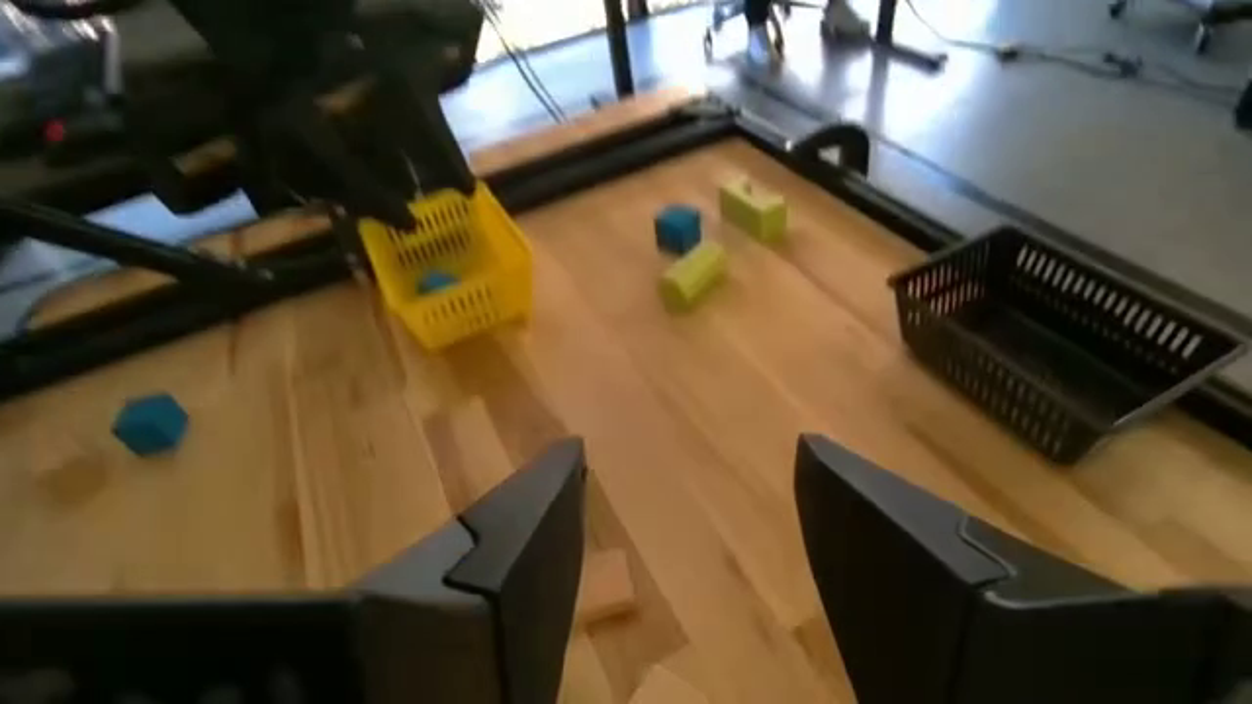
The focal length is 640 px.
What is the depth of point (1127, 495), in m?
0.34
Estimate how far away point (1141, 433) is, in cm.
36.7
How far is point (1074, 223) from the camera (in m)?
1.94
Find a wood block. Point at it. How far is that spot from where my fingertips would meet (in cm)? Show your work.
Where the fingertips would meet: at (702, 462), depth ≈ 10.9 cm
Wood block: at (609, 583), depth ≈ 33.3 cm
Forward = object depth - fingertip depth = 33.3 - 10.9 = 22.4 cm
Right of the fingertips ≈ -2.7 cm
Down from the fingertips ≈ 10.2 cm
Total distance = √(forward² + right² + down²) = √(22.4² + (-2.7)² + 10.2²) = 24.8 cm
